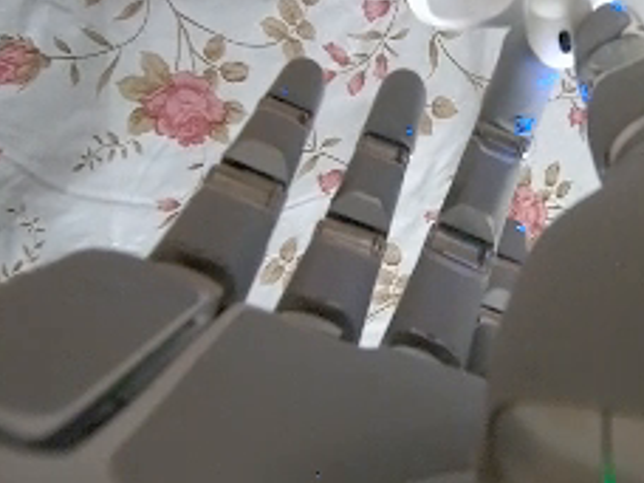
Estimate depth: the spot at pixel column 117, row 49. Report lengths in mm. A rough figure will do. approx. 535 millimetres
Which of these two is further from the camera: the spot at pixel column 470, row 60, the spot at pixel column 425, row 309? the spot at pixel column 470, row 60
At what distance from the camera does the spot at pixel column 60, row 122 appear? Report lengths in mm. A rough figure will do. approx. 546 millimetres
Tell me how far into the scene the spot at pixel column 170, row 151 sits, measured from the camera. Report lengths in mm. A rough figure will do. approx. 558 millimetres
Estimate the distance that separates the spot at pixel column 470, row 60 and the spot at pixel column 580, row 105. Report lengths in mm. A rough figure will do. approx. 126 millimetres
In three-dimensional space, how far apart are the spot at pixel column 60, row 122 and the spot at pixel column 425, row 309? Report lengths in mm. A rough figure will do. approx. 481 millimetres
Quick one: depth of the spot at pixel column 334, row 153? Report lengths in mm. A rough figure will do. approx. 580 millimetres
